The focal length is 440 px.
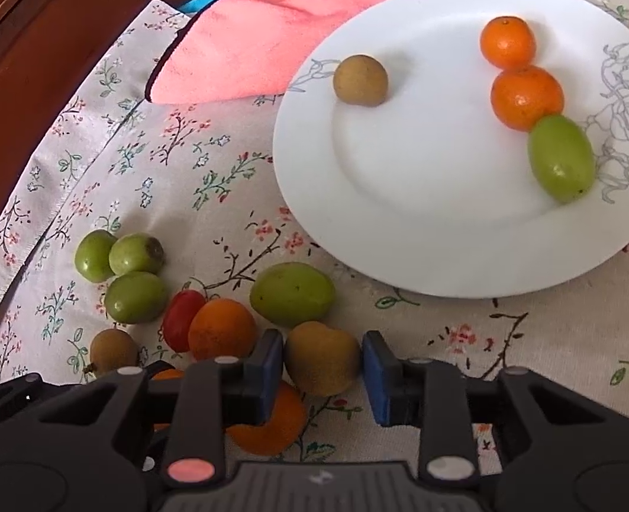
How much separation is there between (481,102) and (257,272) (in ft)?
0.461

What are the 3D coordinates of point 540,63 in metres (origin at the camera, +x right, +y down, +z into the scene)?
(0.120, -0.101, 0.196)

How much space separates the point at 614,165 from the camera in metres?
0.152

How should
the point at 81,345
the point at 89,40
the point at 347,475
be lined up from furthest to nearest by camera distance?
the point at 89,40 > the point at 81,345 > the point at 347,475

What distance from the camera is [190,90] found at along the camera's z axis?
0.294 metres

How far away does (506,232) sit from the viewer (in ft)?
0.541

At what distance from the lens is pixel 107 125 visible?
356 millimetres

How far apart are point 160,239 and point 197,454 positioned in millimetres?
213

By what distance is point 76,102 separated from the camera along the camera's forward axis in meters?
0.349

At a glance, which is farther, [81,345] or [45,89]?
[45,89]

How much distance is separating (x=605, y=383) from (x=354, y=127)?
170 mm

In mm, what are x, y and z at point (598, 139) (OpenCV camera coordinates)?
(129, -52, 165)

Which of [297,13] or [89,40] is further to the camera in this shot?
[89,40]

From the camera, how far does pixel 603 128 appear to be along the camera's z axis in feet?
0.543

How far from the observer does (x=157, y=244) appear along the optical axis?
0.787ft

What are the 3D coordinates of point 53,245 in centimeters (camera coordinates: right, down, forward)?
(-21.5, -0.7, 31.8)

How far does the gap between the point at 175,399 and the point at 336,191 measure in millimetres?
136

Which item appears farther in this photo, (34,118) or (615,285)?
(34,118)

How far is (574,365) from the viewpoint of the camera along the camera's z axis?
0.138m

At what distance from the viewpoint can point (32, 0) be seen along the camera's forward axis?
29.4 cm

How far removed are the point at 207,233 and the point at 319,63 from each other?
0.119m

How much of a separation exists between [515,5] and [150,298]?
0.266 meters

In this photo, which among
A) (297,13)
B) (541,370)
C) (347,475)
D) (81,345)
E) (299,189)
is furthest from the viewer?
(297,13)
